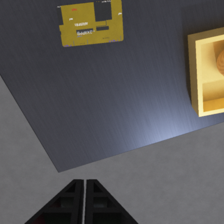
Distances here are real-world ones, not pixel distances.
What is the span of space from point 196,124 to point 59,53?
0.25 m

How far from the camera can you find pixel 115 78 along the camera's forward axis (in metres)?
0.39

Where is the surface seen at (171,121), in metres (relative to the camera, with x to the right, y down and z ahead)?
(0.097, 0.016, 0.436)

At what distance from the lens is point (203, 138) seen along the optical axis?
61.94 inches

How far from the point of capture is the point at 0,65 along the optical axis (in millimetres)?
374

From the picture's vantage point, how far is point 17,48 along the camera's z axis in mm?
363

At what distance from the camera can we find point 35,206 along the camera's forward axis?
177.8cm

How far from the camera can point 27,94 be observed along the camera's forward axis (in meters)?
0.40

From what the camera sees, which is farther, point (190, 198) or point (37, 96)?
point (190, 198)

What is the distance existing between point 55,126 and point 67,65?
107 mm

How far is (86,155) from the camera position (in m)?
0.46

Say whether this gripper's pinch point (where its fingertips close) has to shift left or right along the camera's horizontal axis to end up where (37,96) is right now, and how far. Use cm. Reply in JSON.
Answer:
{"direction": "left", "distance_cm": 10.5}

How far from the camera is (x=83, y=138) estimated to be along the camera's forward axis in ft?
1.45

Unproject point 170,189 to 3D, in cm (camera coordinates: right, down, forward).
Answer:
(38.4, 51.6, 176.1)

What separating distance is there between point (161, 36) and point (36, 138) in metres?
1.28

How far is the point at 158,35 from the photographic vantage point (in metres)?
0.37

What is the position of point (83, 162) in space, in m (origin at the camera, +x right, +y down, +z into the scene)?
(-0.052, 0.090, 0.467)

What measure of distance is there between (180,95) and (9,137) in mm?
1309

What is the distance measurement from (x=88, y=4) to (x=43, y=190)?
157.9 centimetres

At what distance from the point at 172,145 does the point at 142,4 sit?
4.349 feet

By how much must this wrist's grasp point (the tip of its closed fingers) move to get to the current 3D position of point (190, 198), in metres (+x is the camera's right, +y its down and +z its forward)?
(0.543, 0.559, 1.708)
